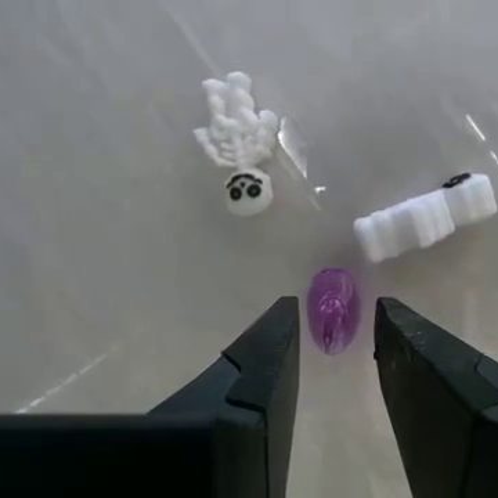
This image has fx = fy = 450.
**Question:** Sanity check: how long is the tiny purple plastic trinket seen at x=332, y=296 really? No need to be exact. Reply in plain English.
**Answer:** Probably 22 mm.

